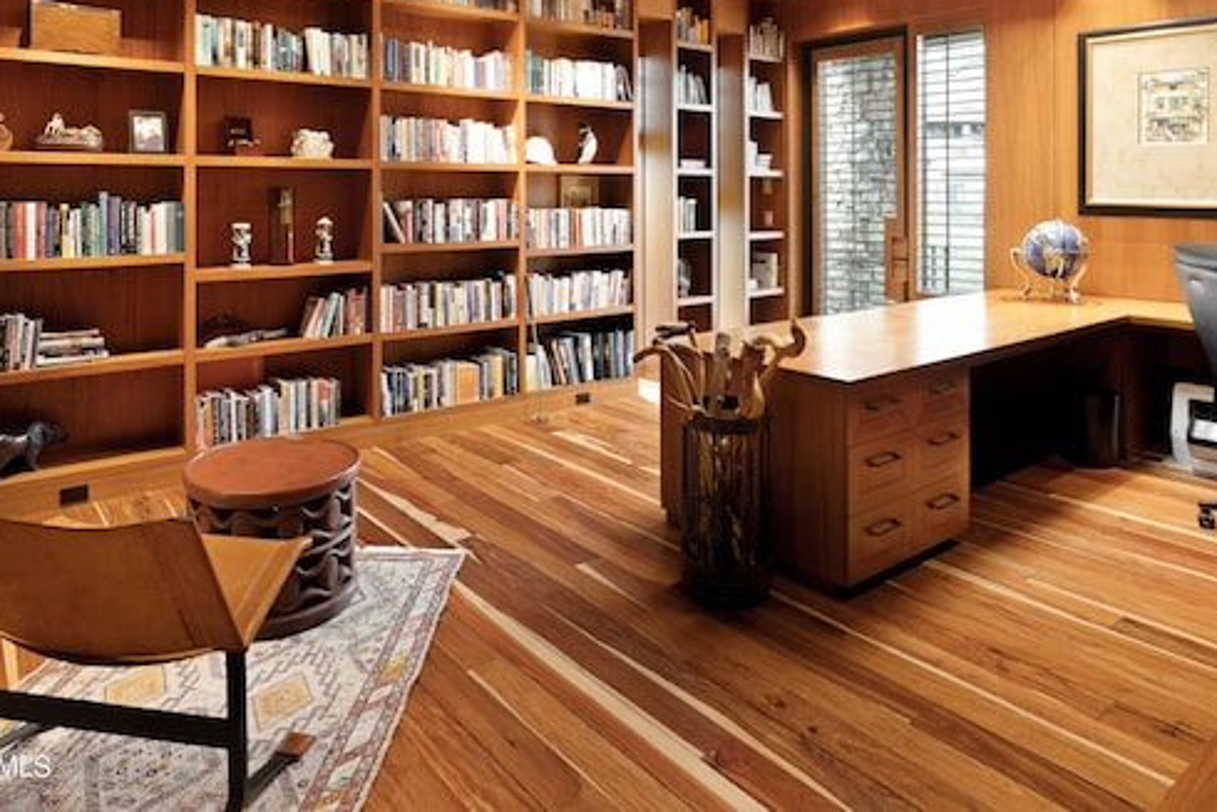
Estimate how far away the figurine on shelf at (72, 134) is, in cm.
383.8
